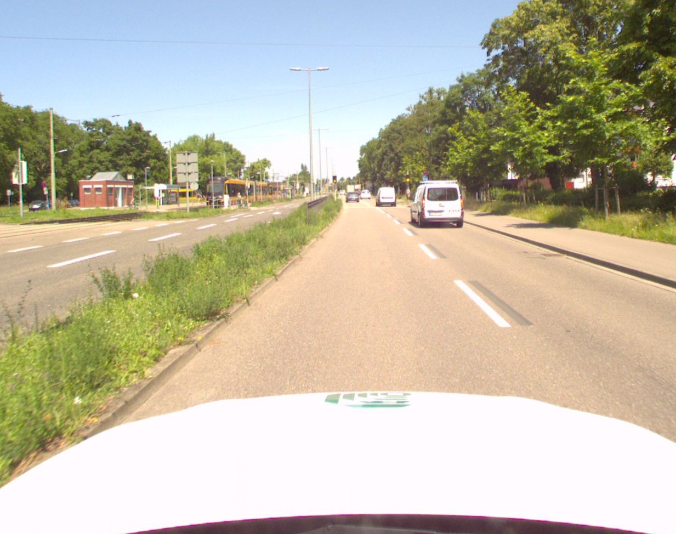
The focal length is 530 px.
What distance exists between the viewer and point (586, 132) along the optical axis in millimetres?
16021

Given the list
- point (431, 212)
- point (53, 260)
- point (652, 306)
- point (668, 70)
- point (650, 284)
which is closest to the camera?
point (652, 306)

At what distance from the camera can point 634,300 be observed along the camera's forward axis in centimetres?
711

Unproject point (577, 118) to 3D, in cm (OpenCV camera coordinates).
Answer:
(733, -447, 1547)

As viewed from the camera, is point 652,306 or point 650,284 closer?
point 652,306

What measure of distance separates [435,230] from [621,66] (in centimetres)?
903

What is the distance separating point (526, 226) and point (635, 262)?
30.3 feet

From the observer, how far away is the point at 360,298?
24.7ft

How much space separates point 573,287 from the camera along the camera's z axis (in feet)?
27.0

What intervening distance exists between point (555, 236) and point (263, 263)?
9.68 m

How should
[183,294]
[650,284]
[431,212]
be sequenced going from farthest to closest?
[431,212], [650,284], [183,294]

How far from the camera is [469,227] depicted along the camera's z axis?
20944 mm

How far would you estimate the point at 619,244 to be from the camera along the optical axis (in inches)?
491

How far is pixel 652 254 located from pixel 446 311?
20.9 ft

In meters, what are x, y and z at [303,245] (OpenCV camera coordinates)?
(-0.84, -0.58, 13.65)

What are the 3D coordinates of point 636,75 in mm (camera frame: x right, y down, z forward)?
(11365, -7139, 18851)

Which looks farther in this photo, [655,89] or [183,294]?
[655,89]

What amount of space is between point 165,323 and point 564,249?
9.73m

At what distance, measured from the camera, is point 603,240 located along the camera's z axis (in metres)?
13.4

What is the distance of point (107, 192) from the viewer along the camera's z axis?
61.7m

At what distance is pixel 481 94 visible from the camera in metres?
51.2

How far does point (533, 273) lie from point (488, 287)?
1.62m

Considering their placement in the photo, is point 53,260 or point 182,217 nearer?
point 53,260
